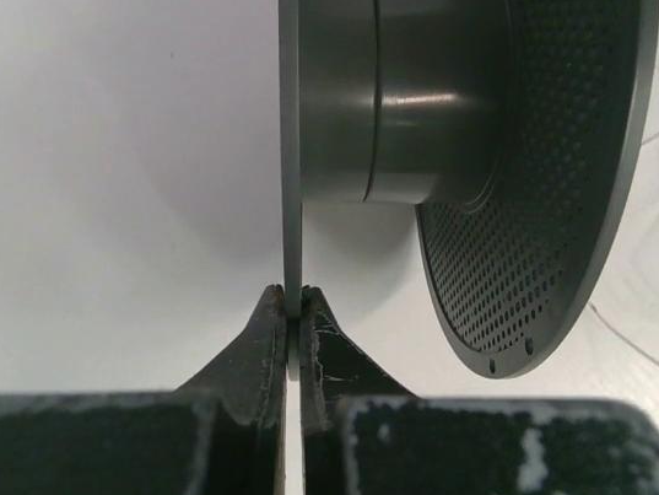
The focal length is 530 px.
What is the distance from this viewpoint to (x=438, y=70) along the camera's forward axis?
0.510 ft

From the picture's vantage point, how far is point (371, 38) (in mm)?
156

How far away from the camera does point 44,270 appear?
26.8 cm

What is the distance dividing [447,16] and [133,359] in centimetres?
21.1

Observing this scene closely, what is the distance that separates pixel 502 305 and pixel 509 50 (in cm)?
7.4

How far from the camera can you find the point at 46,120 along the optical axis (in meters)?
0.285

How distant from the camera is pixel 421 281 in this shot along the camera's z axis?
27.6 cm

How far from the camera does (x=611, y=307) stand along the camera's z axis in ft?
0.913

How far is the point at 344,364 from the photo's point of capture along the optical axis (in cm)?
9.0

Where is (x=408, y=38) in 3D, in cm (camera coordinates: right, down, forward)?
(2.3, -6.2, 15.5)

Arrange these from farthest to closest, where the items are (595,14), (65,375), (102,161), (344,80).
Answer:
(102,161) → (65,375) → (344,80) → (595,14)

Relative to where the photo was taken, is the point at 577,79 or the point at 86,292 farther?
the point at 86,292

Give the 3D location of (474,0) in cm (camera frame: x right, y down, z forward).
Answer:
(4.3, -7.4, 15.7)

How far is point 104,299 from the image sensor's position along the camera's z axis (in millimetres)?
267

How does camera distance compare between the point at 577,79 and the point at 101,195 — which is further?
the point at 101,195

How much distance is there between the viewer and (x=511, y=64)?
6.06 inches

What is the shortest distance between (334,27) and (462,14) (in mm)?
38

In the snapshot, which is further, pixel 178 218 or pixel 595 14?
pixel 178 218

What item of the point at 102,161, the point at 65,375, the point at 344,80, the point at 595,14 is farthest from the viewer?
the point at 102,161

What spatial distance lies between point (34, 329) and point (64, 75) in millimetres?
144

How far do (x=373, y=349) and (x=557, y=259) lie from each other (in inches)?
5.90

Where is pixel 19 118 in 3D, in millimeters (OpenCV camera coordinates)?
(-175, -72, 284)

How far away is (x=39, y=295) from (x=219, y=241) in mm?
97
